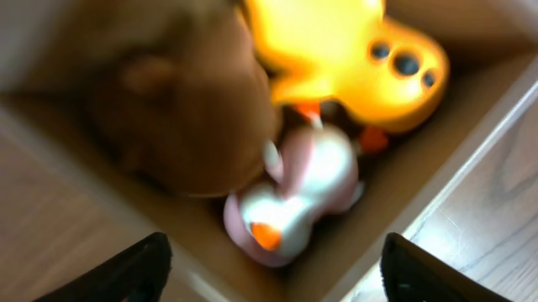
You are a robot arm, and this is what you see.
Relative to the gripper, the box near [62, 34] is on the left.
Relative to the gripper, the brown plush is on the left.
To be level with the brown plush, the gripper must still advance 0.063 meters.
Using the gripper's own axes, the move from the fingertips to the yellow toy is 0.042 meters right, 0.053 meters up and 0.083 meters forward.
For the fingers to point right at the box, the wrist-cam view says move up.
